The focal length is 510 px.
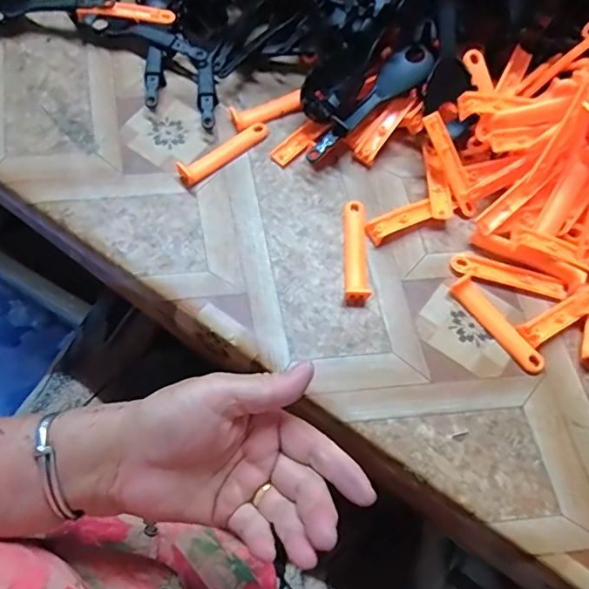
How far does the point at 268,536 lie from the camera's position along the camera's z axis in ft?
0.842

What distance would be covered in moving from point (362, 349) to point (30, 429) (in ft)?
0.666

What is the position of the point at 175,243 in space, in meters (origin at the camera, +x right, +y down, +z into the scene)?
(-0.084, -0.036, 0.355)

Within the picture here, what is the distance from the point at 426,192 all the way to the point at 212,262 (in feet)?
0.533

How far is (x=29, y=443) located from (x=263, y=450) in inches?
5.01

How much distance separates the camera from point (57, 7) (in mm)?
410

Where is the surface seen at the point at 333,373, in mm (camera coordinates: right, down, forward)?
(25, 51, 324)

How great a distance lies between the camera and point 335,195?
376 millimetres

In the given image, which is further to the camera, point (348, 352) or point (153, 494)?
point (348, 352)

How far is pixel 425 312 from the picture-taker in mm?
344

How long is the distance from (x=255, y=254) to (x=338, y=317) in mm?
72

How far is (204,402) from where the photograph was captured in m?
0.264

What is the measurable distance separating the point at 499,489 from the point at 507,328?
0.102 meters

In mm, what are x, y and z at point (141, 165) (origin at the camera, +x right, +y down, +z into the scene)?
(-114, -96, 379)

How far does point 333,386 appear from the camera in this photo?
320mm

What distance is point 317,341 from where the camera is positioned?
332 mm

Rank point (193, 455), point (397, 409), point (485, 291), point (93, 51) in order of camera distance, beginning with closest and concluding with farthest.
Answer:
point (193, 455) < point (397, 409) < point (485, 291) < point (93, 51)

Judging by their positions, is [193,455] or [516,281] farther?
[516,281]

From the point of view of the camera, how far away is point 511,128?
0.357 meters

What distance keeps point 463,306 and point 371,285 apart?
62 millimetres

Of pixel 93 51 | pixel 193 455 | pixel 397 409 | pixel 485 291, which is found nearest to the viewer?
pixel 193 455

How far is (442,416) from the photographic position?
0.315m

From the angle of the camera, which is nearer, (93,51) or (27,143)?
(27,143)
